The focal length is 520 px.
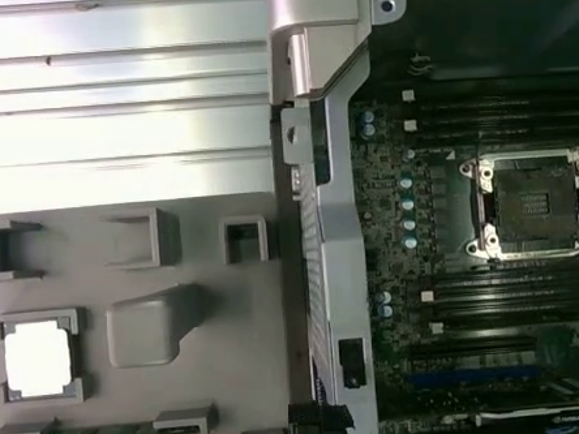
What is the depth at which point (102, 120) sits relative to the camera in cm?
37.5

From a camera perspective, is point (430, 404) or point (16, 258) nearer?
point (430, 404)

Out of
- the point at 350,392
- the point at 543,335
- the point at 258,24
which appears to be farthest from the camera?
the point at 258,24

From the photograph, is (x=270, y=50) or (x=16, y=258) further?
(x=16, y=258)

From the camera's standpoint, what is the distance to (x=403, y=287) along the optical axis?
35.5 cm

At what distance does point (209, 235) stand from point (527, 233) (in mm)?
222

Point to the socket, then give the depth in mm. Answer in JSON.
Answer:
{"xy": [531, 202], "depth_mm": 358}

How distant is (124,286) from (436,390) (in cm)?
22.2

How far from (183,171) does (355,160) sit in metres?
0.123

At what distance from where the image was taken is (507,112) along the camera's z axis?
1.190 feet

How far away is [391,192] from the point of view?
0.359 metres

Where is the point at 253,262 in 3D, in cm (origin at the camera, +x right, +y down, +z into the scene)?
(-2.5, 3.2, 36.5)

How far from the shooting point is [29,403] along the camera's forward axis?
1.127 ft

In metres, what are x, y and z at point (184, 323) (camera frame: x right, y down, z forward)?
(-0.056, 0.058, 0.276)

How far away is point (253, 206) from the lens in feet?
1.211

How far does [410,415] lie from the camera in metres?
0.293

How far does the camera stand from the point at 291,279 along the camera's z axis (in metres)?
0.358

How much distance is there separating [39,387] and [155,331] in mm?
173
